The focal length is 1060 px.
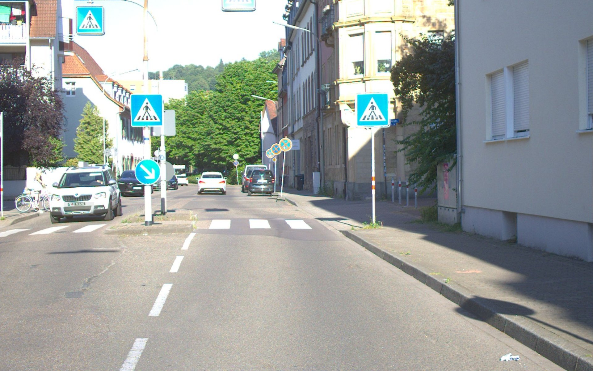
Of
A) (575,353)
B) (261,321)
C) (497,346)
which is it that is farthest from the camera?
(261,321)

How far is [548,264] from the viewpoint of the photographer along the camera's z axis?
49.8 feet

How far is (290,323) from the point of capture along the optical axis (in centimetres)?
1039

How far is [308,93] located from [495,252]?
184 feet

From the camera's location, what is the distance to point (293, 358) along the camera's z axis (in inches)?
329

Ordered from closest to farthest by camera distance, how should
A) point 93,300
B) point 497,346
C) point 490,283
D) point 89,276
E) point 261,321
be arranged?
point 497,346 < point 261,321 < point 93,300 < point 490,283 < point 89,276

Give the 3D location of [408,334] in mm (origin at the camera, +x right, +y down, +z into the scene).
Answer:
(1052, 1393, 9753)

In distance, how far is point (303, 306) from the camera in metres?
11.6

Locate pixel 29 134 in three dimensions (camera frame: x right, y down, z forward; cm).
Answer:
(-1474, -260, 5881)

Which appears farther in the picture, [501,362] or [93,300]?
[93,300]

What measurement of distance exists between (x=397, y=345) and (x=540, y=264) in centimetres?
671

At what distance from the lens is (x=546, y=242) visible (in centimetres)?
1707

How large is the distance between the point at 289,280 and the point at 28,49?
54.7m

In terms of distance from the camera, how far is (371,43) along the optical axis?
4261 cm

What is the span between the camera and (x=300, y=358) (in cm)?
832

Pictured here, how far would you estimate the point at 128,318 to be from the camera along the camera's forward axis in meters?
10.7

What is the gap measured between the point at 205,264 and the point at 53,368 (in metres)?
8.71

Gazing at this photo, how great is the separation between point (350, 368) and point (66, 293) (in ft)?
19.0

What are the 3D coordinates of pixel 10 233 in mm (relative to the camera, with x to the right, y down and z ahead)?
(-7080, 1273, 26356)

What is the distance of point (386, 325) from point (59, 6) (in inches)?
2326

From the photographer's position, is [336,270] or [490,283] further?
[336,270]

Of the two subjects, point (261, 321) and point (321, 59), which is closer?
point (261, 321)

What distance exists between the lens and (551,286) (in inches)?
492
